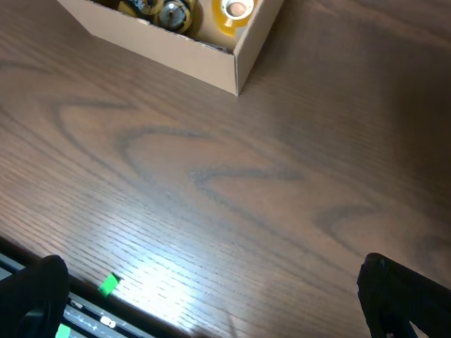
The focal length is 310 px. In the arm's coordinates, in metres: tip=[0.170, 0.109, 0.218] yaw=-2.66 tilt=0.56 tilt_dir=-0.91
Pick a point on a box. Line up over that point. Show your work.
Box: at (221, 67)
Where the gripper would land: (232, 227)
Offset right in the picture ~ -0.008 m
Offset up in the picture ~ 0.144 m
Picture right, in the arm's axes = (cos(yaw), sin(yaw)) = (cos(-2.66), sin(-2.66)) = (-0.886, -0.463)
Picture up, in the arm's axes = (-sin(yaw), cos(yaw)) = (0.463, -0.886)
Move = offset right * picture right + offset up * picture up = -0.008 * (-0.886, -0.463) + 0.144 * (0.463, -0.886) = (0.074, -0.124) m
Target = tip + move = (0.170, 0.109) + (0.074, -0.124) = (0.244, -0.015) m
Length of the move = sqrt(0.074**2 + (-0.124)**2) = 0.144 m
Already lined up (within 0.02 m)? 0.144 >= 0.02, so no
